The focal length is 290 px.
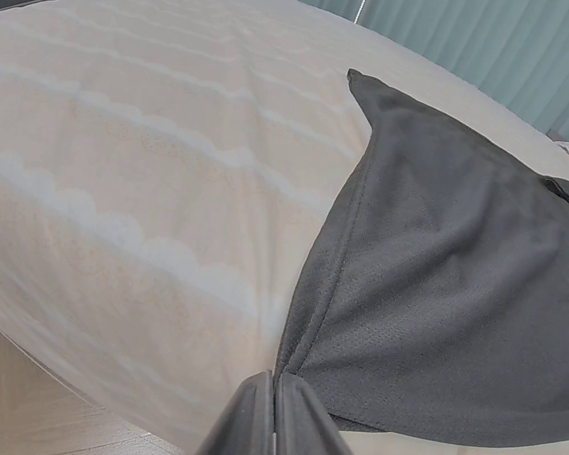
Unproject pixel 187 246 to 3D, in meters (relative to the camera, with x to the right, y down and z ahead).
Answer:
(-0.044, 0.009, 0.127)

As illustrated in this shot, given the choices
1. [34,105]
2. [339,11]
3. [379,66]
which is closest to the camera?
[34,105]

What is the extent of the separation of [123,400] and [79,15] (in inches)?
17.26

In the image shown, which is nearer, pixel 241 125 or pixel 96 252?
pixel 96 252

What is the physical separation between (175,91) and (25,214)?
0.138 metres

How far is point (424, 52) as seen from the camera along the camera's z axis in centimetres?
137.0

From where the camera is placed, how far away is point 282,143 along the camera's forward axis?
200 mm

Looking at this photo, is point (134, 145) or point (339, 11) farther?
point (339, 11)

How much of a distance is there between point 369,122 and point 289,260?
196 millimetres

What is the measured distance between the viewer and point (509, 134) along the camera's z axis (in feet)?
1.798

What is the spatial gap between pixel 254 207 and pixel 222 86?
13.7 centimetres

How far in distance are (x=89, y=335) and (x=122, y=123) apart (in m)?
0.128

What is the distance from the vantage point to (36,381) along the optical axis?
1.142ft

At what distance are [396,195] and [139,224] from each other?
0.165 metres

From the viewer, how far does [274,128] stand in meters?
0.210

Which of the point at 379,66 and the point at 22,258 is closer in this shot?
the point at 22,258

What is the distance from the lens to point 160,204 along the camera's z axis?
0.134 metres

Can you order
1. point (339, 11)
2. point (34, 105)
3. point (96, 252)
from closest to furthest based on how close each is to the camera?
point (96, 252) < point (34, 105) < point (339, 11)

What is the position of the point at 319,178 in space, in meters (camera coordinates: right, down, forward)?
(0.023, -0.032, 0.186)

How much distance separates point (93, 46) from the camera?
0.738ft

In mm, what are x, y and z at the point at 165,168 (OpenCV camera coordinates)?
(-64, -32, 148)

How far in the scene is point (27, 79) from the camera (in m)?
0.163

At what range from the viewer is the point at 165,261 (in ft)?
0.398
